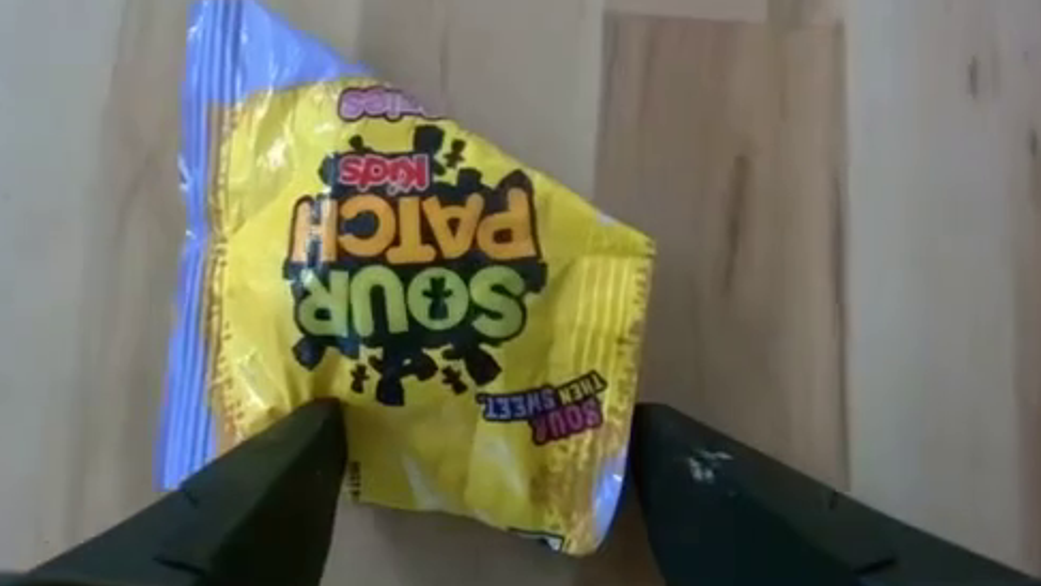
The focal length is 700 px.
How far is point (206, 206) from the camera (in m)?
0.104
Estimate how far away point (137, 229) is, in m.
0.111
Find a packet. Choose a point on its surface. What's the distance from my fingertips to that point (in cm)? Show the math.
Where the fingertips would meet: pixel (494, 439), depth: about 11.0 cm
Packet: pixel (409, 283), depth: about 9.2 cm
Forward = object depth - fingertip depth = 9.2 - 11.0 = -1.8 cm
Right of the fingertips: about -1.3 cm
Down from the fingertips: about -2.4 cm
Total distance = sqrt(forward^2 + right^2 + down^2) = sqrt((-1.8)^2 + (-1.3)^2 + (-2.4)^2) = 3.3 cm
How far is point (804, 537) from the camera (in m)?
0.065
